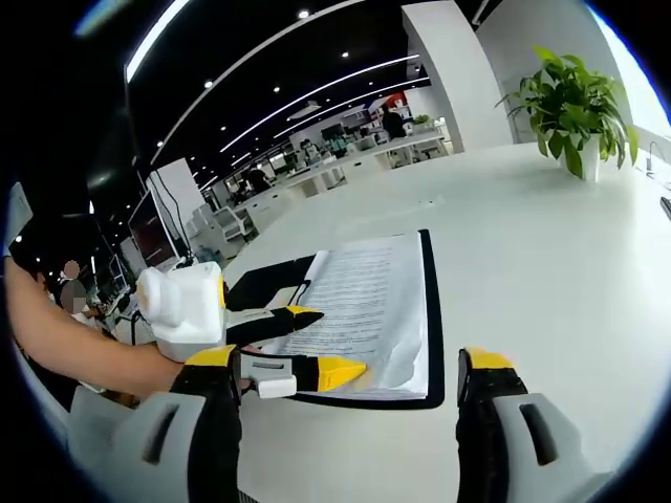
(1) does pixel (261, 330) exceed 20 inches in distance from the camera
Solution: No
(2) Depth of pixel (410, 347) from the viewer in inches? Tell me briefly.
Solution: Somewhere near 7.4 inches.
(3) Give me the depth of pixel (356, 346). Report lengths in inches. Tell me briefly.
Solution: About 8.7 inches.
